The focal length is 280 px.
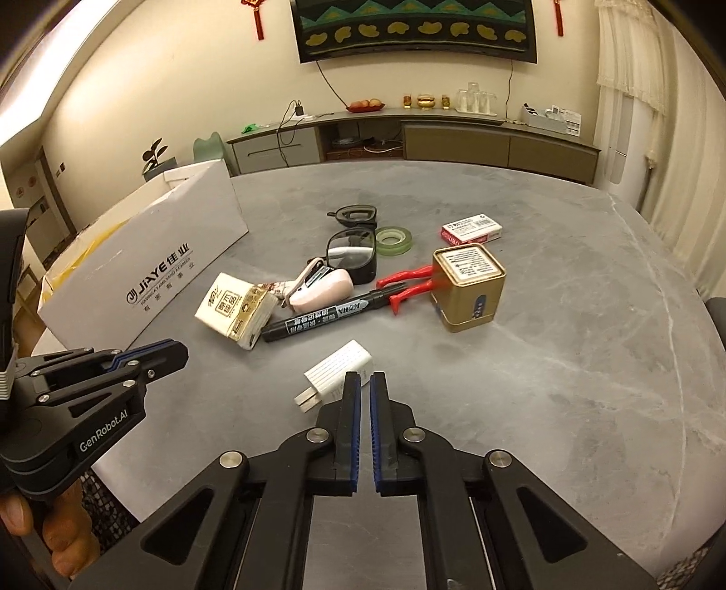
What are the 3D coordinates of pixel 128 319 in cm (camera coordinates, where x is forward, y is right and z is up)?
(23.4, -26.4, -1.3)

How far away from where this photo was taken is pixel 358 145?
4.937ft

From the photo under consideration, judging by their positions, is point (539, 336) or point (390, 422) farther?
point (539, 336)

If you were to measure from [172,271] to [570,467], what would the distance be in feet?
1.414

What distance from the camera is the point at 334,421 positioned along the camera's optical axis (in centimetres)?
9.2

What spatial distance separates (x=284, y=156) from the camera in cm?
148.9

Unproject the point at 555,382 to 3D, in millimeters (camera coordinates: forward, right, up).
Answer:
(175, 150, -58)

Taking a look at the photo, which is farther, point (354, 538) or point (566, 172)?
point (566, 172)

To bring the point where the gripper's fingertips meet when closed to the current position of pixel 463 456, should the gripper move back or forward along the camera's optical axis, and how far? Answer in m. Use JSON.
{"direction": "back", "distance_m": 0.057}

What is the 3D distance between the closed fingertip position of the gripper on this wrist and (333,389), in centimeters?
4.9

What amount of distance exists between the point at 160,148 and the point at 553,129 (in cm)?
295.5

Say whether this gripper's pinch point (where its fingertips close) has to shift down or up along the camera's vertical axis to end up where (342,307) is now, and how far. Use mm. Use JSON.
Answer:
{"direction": "up", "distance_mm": 37}

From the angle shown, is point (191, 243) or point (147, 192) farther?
point (147, 192)

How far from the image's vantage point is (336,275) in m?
0.249

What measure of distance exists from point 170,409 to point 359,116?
1575 mm

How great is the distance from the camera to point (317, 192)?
46.0cm

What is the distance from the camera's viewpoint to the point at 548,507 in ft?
0.142

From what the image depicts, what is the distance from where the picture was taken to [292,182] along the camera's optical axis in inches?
20.65

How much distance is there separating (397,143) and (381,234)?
1.482m

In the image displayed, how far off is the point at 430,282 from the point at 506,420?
137mm

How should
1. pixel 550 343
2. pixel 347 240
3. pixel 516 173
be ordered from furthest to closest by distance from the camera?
pixel 516 173 > pixel 347 240 > pixel 550 343

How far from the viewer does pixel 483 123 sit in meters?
1.130

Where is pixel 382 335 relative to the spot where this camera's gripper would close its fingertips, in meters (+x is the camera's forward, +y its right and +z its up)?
(0.100, 0.016, 0.014)

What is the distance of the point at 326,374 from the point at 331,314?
0.072 m

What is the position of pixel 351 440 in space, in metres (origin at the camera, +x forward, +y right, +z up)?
(0.080, -0.003, -0.041)

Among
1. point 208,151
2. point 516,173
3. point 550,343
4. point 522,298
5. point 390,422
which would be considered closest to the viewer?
point 390,422

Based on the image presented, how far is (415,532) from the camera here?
123 millimetres
